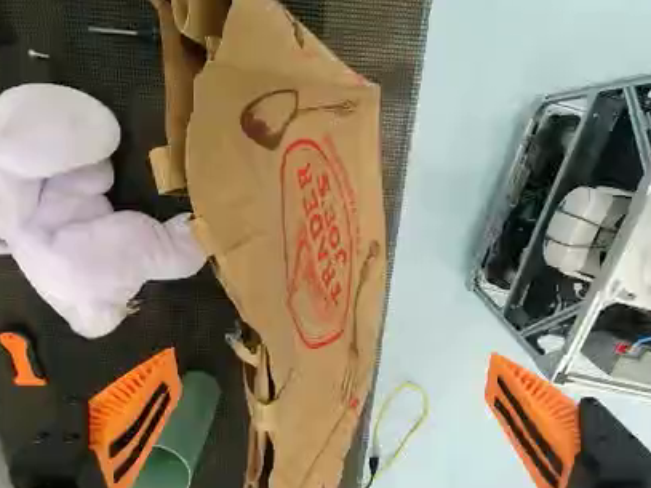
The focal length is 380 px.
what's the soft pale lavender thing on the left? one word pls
Plushie
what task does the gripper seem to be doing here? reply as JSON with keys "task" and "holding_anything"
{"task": "picking up or clearing items from a cluttered dark mesh surface", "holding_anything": false}
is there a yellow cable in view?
Yes, there's a looped yellow cable near the bottom.
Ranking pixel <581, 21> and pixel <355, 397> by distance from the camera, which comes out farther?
pixel <581, 21>
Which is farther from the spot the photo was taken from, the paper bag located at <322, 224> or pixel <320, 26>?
pixel <320, 26>
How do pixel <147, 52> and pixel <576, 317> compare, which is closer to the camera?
pixel <147, 52>
